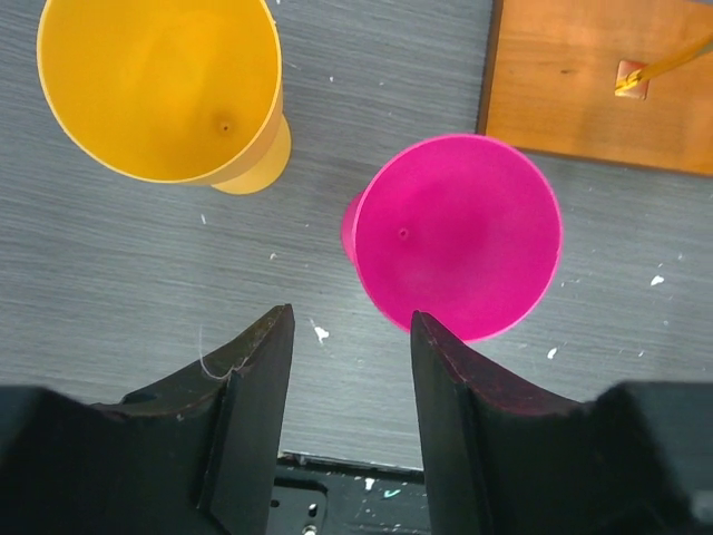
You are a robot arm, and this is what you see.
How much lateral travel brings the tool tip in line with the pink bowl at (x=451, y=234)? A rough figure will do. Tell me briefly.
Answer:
Close to 0.05 m right.
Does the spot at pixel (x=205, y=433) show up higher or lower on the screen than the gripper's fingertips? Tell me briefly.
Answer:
The spot at pixel (x=205, y=433) is lower in the photo.
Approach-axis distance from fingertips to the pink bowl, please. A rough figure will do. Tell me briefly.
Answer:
About 0.09 m along the axis.
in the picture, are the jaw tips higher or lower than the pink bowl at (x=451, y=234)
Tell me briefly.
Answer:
The jaw tips are lower in the picture.
